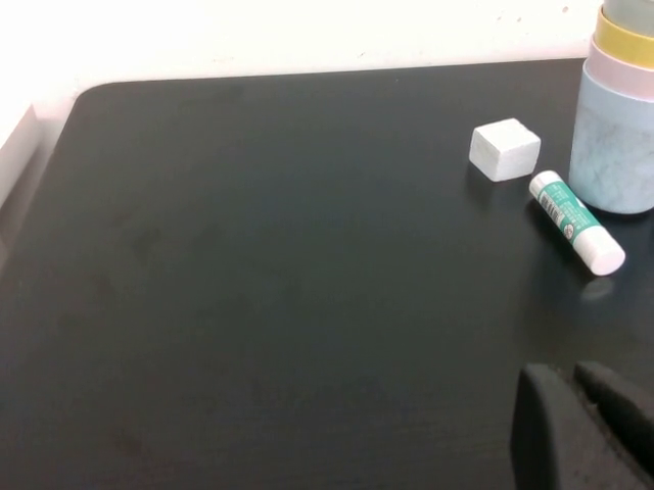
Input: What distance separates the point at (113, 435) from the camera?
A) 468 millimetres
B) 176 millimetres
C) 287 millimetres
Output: C)
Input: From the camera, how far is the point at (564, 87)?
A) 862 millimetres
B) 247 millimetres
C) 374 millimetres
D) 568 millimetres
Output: D)
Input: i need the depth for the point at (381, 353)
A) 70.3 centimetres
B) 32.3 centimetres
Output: B)
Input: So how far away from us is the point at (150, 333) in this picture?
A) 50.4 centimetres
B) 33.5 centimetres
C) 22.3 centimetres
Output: B)
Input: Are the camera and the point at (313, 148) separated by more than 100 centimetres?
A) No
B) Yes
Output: A)
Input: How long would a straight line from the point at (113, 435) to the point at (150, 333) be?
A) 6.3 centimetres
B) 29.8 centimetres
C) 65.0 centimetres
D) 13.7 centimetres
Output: A)
